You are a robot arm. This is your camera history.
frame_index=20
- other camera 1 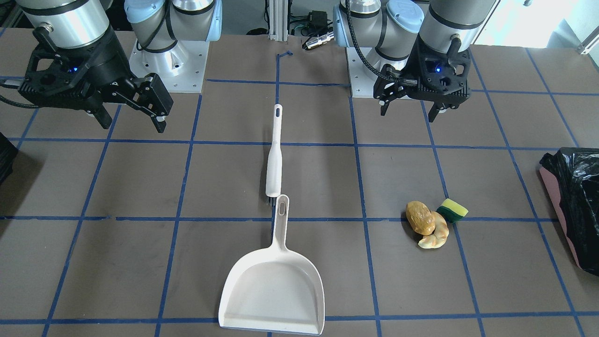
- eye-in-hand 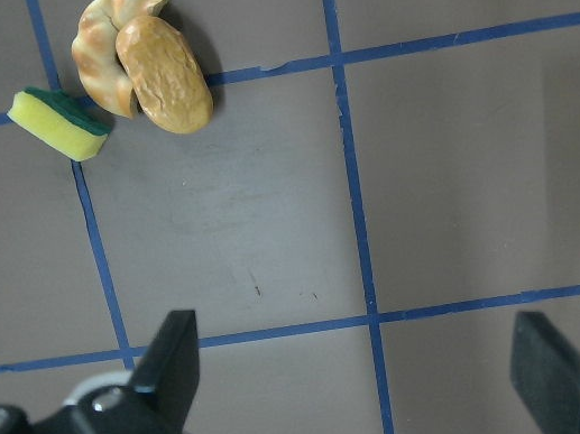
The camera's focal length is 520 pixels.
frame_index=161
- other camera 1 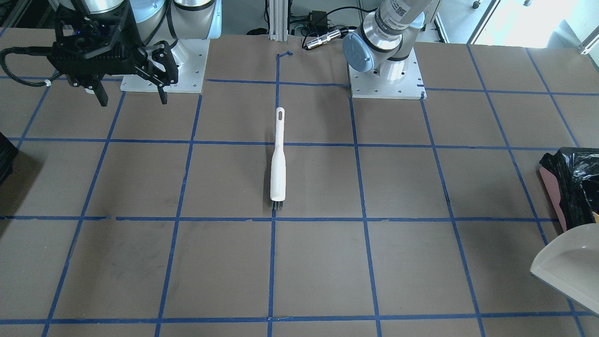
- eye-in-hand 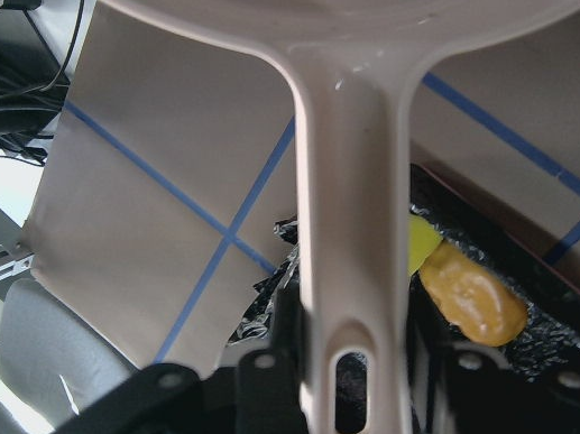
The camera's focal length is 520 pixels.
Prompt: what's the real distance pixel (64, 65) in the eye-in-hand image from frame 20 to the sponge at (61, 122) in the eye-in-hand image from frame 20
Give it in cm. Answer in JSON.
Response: {"answer_cm": 6.4}

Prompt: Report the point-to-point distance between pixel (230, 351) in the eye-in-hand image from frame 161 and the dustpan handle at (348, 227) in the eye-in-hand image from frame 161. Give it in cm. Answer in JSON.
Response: {"answer_cm": 4.5}

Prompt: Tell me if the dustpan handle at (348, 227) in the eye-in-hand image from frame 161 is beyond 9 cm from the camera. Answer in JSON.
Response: {"answer": true}

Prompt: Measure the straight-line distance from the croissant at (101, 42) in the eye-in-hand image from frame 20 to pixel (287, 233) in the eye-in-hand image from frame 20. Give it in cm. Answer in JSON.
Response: {"answer_cm": 21.5}

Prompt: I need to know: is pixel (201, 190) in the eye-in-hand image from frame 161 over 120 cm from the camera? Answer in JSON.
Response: {"answer": false}

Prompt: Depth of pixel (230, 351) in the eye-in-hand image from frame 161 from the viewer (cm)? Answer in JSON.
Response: {"answer_cm": 11.7}

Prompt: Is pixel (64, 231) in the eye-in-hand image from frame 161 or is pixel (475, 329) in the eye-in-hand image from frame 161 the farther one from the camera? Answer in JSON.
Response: {"answer": "pixel (64, 231) in the eye-in-hand image from frame 161"}

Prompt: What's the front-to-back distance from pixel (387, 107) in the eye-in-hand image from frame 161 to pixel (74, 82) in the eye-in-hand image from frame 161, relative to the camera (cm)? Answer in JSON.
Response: {"answer_cm": 42.3}

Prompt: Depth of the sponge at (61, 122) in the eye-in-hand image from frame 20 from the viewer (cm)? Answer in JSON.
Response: {"answer_cm": 40.6}

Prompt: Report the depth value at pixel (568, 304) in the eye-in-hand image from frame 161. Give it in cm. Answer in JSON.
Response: {"answer_cm": 36.3}

